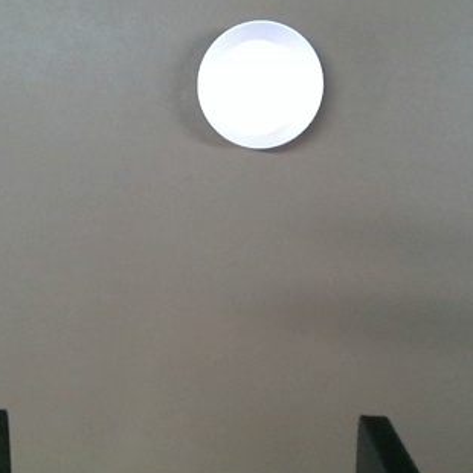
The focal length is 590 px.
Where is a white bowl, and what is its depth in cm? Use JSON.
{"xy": [258, 81], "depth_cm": 59.5}
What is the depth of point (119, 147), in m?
0.62
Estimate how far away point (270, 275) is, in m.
0.64
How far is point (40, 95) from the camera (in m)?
0.61
